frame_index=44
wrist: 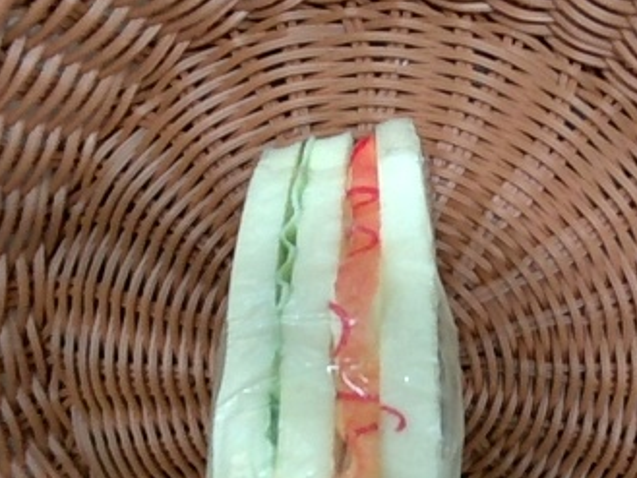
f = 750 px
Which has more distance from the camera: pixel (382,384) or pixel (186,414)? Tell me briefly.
It would be pixel (186,414).

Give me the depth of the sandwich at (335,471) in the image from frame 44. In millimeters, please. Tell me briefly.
That's 150 millimetres.

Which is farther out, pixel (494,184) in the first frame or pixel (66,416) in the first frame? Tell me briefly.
Pixel (66,416) in the first frame sits farther back.

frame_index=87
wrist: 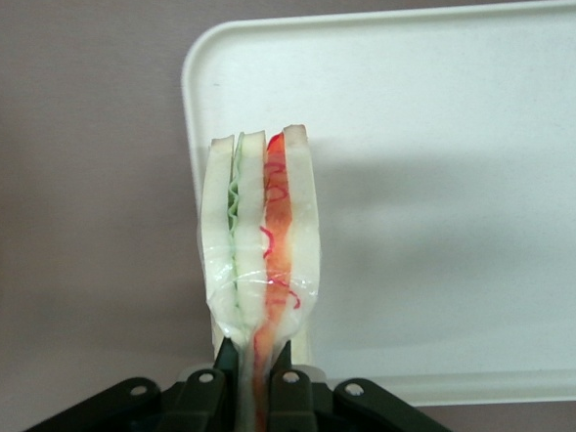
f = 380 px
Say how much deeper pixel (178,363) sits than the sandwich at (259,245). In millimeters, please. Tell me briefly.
That's about 141 millimetres.

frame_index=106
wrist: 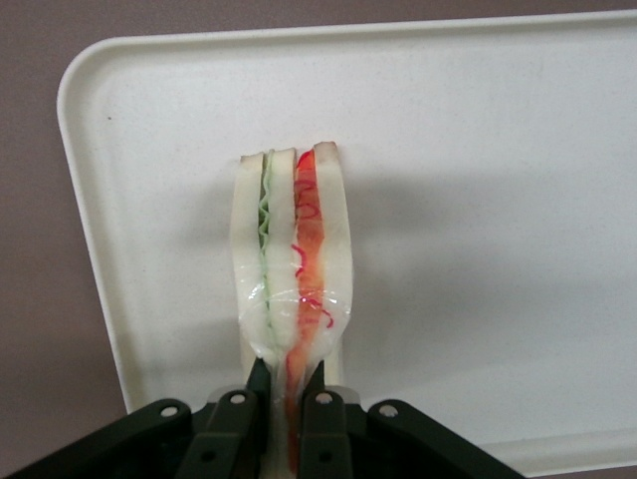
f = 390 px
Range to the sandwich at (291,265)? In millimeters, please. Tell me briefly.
Roughly 150 millimetres.

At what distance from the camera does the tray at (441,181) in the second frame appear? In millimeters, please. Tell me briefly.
About 245 millimetres.

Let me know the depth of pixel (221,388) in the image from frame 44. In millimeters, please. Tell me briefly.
It's roughly 171 millimetres from the lens.

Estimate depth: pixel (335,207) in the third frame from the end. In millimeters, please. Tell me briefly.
It's 187 millimetres away.

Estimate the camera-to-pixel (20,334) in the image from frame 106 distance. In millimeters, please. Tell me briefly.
About 212 millimetres from the camera.

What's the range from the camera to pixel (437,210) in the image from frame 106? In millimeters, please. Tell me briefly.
Looks like 208 millimetres.

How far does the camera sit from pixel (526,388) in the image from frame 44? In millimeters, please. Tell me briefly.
The camera is 229 millimetres from pixel (526,388) in the image from frame 44.

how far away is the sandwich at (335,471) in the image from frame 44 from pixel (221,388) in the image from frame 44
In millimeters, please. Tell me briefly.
35 millimetres or so.

